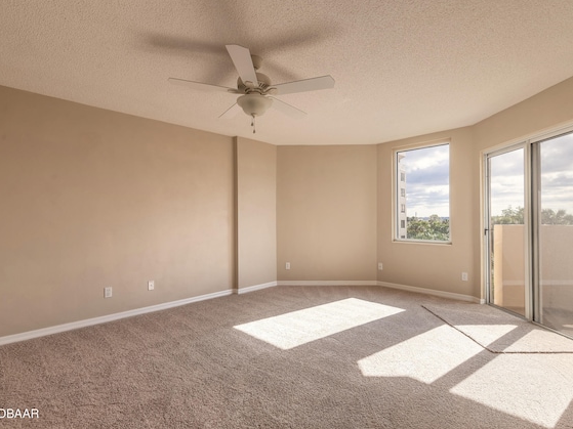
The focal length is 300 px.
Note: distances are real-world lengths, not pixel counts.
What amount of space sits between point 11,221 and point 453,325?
481 cm

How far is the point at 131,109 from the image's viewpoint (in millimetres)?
3629

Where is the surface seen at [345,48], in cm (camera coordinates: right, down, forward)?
(47, -130, 234)

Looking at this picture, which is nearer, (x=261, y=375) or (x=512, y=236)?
(x=261, y=375)

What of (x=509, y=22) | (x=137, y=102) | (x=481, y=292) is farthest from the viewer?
(x=481, y=292)

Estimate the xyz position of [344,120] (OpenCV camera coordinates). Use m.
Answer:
(0.80, -1.28, 4.08)

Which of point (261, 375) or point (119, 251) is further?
point (119, 251)

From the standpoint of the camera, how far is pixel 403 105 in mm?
3566

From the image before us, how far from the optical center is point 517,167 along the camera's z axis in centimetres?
376

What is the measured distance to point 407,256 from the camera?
5.08 m

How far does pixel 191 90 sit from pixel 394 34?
202cm

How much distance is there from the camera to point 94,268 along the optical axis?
3.50m

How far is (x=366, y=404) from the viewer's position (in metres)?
1.95

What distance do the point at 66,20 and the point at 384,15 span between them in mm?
2140

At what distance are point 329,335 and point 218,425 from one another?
160cm

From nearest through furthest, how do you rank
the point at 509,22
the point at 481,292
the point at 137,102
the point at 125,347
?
the point at 509,22
the point at 125,347
the point at 137,102
the point at 481,292

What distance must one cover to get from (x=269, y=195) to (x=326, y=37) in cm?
337

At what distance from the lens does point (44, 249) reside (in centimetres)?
316

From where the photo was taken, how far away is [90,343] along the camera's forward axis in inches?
115

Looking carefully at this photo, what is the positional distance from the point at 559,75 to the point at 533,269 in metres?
2.07

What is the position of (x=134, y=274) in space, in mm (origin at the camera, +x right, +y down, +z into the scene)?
(-1949, 778, 3830)

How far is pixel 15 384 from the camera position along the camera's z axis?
2185 mm

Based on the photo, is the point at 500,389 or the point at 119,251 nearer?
the point at 500,389
